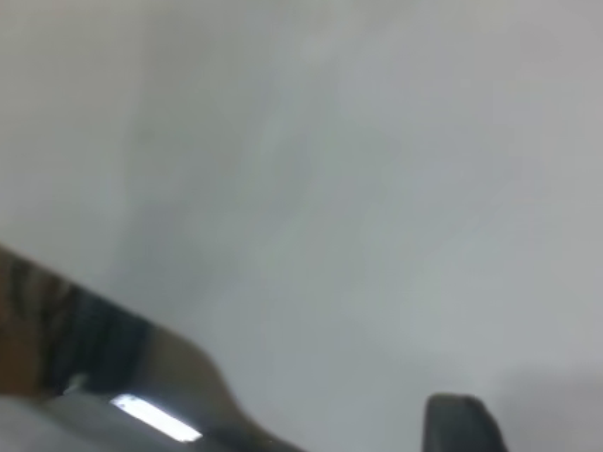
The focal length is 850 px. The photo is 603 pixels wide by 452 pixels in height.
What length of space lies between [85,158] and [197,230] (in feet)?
0.286

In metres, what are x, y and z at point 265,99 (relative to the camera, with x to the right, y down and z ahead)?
(-0.021, -0.075, 0.506)

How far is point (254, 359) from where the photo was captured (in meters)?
0.482

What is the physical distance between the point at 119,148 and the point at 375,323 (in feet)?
0.617

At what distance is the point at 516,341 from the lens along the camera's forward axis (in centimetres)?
45.8

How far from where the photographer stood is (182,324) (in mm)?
493

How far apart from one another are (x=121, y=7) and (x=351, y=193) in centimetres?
18.9

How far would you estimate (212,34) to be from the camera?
0.519m

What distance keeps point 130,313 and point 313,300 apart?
0.110 metres

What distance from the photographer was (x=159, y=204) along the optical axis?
0.508 m

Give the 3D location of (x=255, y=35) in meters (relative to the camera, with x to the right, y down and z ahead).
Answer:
(-0.027, -0.113, 0.513)

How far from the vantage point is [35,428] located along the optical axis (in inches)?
29.25

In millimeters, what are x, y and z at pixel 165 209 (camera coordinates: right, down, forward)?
(-81, -10, 507)

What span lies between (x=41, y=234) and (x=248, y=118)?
0.146 metres

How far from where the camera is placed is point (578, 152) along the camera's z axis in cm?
46.7

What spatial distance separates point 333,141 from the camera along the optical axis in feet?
1.621

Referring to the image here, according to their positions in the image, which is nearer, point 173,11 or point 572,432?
point 572,432

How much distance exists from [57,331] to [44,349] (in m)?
0.036

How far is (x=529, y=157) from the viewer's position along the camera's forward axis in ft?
1.548
